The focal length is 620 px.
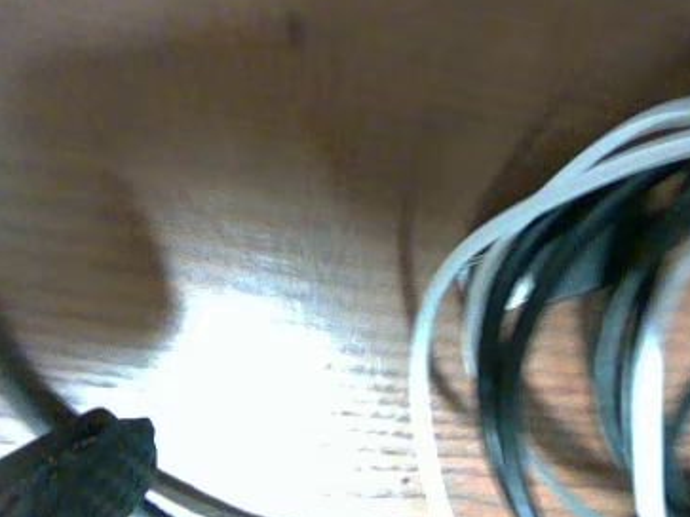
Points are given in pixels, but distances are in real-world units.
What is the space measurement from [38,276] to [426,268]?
68mm

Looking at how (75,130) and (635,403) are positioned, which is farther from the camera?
(635,403)

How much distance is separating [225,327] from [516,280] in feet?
0.184

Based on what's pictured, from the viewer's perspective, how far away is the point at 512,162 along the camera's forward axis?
117 millimetres

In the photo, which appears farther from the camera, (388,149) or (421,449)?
(421,449)

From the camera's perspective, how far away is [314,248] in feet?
0.385

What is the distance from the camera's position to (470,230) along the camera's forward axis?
0.394 ft

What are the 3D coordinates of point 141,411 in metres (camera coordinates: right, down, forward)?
(-0.037, 0.028, 0.122)

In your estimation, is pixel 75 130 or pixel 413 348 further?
pixel 413 348

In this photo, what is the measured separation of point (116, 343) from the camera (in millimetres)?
118

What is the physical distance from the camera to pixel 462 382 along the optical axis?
0.428ft

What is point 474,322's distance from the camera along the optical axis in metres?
0.123

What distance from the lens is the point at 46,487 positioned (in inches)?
3.26

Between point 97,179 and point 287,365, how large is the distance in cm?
4.8

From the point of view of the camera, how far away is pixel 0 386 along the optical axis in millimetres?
118

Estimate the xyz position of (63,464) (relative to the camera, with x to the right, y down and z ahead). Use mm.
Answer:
(-36, 26, 86)

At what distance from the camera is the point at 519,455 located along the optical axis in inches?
5.11

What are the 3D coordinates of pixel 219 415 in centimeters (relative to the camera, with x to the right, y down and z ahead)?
(-2.4, 3.0, 12.5)

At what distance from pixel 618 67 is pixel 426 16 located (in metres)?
0.040

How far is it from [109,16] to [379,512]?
0.361ft

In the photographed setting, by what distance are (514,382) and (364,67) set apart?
6.9cm
